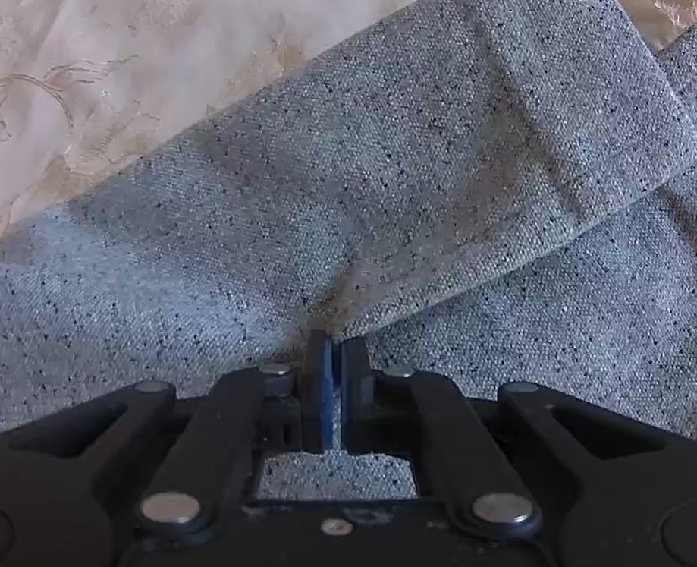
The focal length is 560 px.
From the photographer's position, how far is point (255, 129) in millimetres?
160

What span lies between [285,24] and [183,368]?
158 mm

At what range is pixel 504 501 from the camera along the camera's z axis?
0.061 m

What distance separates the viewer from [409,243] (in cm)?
15.5

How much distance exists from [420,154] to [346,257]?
0.035 m

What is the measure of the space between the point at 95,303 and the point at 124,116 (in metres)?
0.112

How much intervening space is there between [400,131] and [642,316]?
0.323 feet

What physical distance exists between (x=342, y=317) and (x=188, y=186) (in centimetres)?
6.2

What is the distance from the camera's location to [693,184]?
16.9 cm

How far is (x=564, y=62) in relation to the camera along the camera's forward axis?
0.455ft

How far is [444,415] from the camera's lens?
0.087m

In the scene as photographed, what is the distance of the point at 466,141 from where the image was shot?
0.148 m

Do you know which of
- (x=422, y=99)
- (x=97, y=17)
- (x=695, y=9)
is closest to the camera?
(x=422, y=99)

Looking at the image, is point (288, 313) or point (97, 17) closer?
point (288, 313)

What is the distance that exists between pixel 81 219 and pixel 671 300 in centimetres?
19.9

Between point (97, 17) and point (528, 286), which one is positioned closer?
point (528, 286)

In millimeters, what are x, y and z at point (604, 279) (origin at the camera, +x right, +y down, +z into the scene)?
(83, 0, 172)

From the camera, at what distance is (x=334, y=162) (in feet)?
0.512

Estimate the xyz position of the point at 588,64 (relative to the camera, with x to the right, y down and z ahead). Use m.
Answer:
(0.066, -0.058, 0.138)

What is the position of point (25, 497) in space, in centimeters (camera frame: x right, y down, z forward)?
(-3.8, 2.7, 5.6)

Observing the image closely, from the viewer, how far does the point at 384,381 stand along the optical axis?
108 mm

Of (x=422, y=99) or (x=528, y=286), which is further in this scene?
(x=528, y=286)

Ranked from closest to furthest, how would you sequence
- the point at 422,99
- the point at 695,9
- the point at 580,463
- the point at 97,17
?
the point at 580,463, the point at 422,99, the point at 695,9, the point at 97,17
